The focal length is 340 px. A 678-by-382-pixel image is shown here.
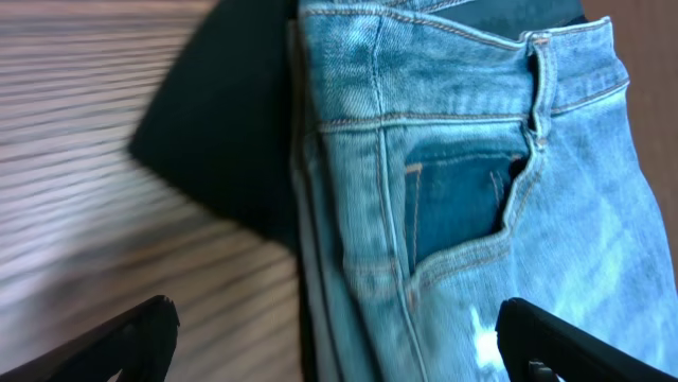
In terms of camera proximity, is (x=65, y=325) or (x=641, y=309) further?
(x=641, y=309)

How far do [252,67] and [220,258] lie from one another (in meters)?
0.08

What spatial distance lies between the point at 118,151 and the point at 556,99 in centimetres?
17.8

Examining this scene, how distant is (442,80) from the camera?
0.12 metres

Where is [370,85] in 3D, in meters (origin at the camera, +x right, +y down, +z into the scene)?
(0.010, -0.032, 0.105)

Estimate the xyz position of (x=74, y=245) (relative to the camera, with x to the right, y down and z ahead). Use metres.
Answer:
(-0.089, 0.019, 0.116)

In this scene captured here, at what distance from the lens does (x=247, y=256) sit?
14.5 centimetres

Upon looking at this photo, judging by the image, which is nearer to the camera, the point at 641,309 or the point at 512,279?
the point at 512,279

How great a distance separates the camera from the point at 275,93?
158mm

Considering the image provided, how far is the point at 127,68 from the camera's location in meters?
0.13

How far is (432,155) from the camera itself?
0.398 feet

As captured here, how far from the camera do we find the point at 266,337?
14.5 centimetres

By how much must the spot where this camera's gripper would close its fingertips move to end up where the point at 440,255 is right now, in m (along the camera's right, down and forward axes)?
(0.039, -0.011, 0.032)

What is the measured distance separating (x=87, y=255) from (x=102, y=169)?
3.0 cm

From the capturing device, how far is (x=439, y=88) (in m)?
0.12

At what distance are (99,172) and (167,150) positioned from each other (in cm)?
2.4

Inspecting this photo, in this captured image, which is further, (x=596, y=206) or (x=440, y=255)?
(x=596, y=206)

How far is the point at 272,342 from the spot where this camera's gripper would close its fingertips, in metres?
0.07

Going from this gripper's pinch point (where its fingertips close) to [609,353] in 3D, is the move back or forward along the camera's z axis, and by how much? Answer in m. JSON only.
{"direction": "back", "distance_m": 0.033}

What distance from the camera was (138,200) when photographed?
0.13 meters

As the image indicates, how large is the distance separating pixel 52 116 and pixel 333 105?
0.320ft

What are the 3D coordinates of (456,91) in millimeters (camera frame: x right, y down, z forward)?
(44, -36, 125)

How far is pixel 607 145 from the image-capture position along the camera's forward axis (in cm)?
16.6

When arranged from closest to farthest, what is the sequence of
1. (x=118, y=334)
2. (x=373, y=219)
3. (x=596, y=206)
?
(x=118, y=334) < (x=373, y=219) < (x=596, y=206)

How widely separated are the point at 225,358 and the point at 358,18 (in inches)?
5.25

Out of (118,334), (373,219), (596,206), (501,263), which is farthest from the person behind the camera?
(596,206)

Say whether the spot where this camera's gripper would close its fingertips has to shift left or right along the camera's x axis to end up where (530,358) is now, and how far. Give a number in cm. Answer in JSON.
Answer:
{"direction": "right", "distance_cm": 4.6}
